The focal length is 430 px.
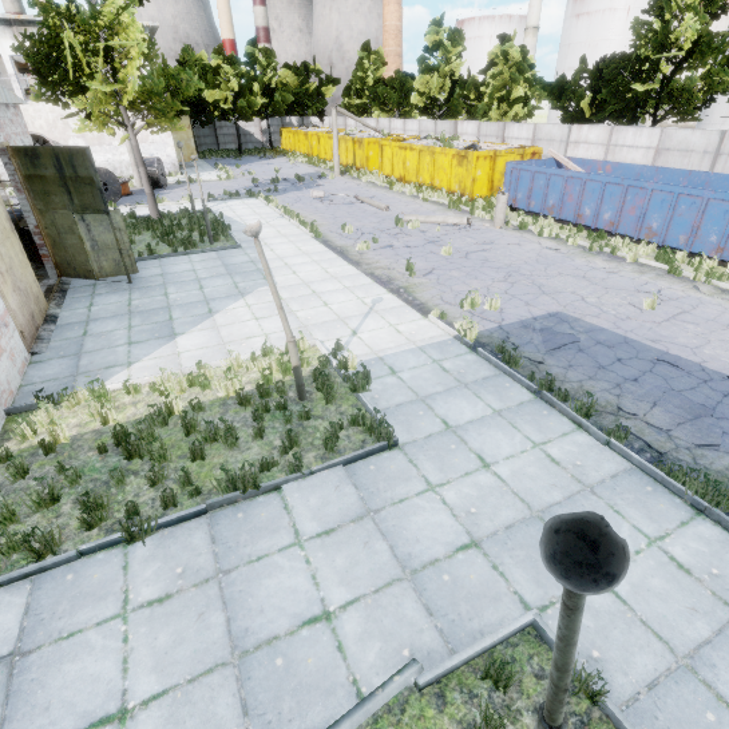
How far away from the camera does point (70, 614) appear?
4.85 m

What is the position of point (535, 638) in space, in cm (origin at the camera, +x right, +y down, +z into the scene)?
(179, 285, 445)

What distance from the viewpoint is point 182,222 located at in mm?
21100

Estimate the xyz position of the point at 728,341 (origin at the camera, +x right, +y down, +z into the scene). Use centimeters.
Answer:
(845, -53, 971)

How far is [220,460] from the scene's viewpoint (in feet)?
22.4

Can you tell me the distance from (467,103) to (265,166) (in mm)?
19439

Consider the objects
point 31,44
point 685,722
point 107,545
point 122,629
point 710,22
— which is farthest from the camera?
point 710,22

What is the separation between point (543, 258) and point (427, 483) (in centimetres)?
1187

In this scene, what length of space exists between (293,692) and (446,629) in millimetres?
1628

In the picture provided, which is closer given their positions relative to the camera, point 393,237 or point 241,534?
point 241,534

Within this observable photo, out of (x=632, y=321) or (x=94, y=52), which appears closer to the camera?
(x=632, y=321)

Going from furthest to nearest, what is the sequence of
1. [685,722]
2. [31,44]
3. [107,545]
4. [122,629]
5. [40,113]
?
1. [40,113]
2. [31,44]
3. [107,545]
4. [122,629]
5. [685,722]

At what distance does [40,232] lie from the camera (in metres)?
13.4

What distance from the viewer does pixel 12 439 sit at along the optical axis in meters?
7.43

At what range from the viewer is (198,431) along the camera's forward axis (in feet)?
23.0

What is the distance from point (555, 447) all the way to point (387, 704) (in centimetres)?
445

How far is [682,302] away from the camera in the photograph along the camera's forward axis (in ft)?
38.2

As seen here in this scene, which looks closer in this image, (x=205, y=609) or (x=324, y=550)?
(x=205, y=609)

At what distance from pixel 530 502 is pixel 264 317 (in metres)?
8.03

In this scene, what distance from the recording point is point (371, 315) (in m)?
11.4

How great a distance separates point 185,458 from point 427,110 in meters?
43.1

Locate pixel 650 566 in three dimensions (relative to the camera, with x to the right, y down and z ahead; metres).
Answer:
(3.44, 2.42, 5.08)

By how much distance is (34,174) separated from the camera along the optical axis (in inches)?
490
